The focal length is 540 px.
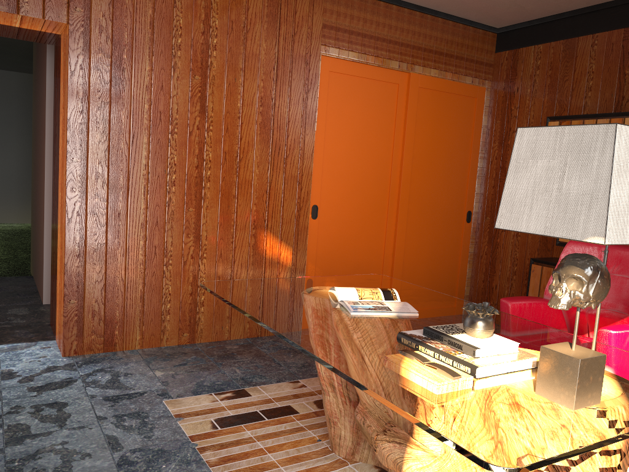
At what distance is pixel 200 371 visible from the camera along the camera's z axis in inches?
127

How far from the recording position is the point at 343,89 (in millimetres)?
4121

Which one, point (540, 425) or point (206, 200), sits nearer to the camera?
point (540, 425)

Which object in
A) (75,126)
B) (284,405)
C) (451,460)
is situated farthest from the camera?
(75,126)

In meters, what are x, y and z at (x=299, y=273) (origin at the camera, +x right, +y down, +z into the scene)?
(-0.11, 0.28, 4.07)

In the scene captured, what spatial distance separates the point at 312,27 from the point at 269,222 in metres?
1.41

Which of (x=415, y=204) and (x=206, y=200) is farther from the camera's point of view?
(x=415, y=204)

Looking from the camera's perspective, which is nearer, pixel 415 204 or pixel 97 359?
pixel 97 359

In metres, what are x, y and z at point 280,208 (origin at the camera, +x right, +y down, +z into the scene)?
(-0.25, -0.20, 3.92)

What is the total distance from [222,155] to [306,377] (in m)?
1.55

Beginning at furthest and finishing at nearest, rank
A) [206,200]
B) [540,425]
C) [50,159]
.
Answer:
[50,159] → [206,200] → [540,425]

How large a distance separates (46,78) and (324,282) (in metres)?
2.90

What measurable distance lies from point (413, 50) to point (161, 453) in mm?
3464

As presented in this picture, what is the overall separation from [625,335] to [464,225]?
2710 mm

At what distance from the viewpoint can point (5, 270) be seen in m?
7.92

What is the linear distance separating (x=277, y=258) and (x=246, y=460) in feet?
6.09

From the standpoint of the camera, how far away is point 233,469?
2201 mm

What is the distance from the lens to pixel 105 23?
10.4 feet

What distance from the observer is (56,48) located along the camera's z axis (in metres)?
3.58

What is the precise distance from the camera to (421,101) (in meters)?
4.48

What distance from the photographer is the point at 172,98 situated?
11.3 feet

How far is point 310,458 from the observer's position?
2.32m

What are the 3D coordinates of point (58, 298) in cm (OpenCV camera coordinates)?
(-162, 40, 345)
